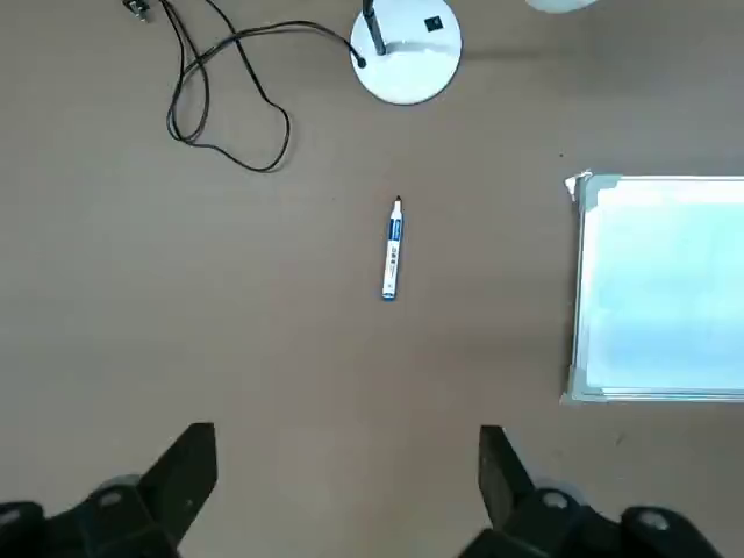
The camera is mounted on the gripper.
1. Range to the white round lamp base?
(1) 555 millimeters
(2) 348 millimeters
1
